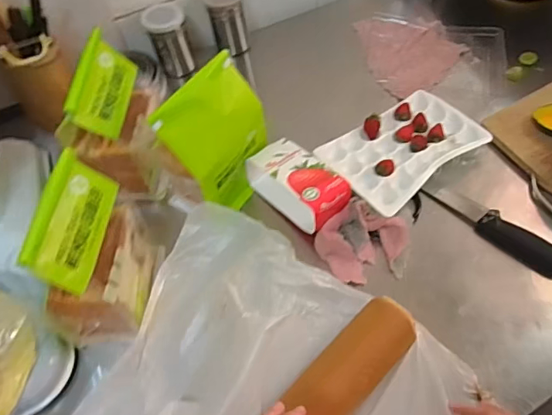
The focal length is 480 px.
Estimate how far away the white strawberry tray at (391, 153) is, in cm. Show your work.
Edges: (351, 189), (457, 108)
True size: about 19.9 cm
Apparent size = sqrt((457 - 351)^2 + (189 - 108)^2) = 133 px
Depth = focal length * true size / apparent size = 480 * 19.9 / 133 = 71.8 cm
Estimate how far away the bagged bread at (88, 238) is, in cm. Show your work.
Edges: (116, 183), (59, 332)
True size: about 18.2 cm
Apparent size = sqrt((116 - 59)^2 + (332 - 183)^2) = 160 px
Depth = focal length * true size / apparent size = 480 * 18.2 / 160 = 54.6 cm
